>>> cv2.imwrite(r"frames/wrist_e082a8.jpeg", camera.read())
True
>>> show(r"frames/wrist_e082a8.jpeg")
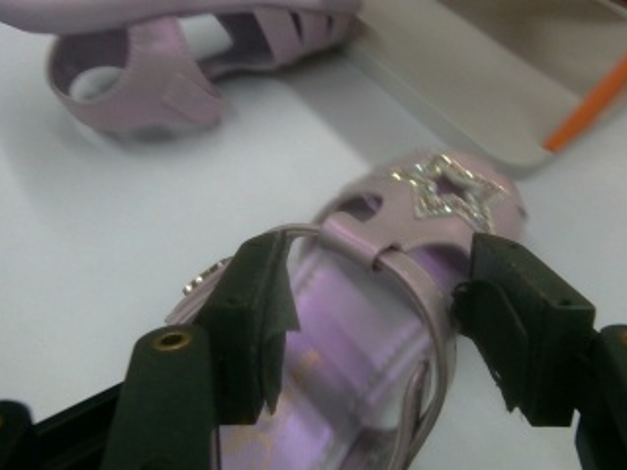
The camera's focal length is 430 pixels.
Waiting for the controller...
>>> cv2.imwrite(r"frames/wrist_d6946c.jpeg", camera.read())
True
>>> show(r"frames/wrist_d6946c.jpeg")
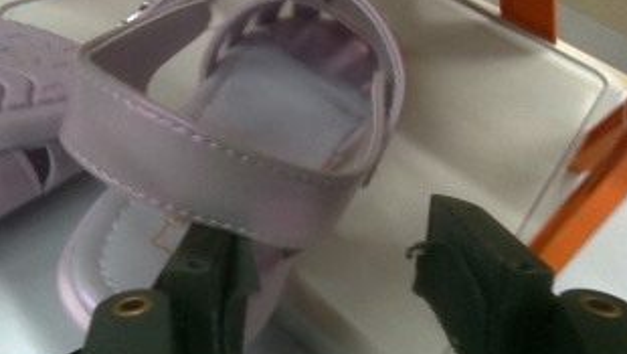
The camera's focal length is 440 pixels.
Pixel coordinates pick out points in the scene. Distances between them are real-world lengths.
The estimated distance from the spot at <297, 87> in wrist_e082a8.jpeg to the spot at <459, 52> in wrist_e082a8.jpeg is eleven centimetres.
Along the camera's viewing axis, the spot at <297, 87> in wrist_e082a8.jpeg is twenty-four centimetres out.
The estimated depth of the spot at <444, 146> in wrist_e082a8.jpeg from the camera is twenty-three centimetres.
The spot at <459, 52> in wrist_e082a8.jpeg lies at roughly twenty-seven centimetres from the camera.
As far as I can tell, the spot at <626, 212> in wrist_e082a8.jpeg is twenty-one centimetres from the camera.
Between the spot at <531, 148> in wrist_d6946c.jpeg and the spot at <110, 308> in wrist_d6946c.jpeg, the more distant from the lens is the spot at <531, 148> in wrist_d6946c.jpeg.
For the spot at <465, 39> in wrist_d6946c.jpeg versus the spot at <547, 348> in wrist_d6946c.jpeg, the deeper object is the spot at <465, 39> in wrist_d6946c.jpeg.
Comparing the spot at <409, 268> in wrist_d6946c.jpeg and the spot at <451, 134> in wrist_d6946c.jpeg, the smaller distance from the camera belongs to the spot at <409, 268> in wrist_d6946c.jpeg.
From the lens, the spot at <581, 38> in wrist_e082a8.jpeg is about thirty centimetres away.
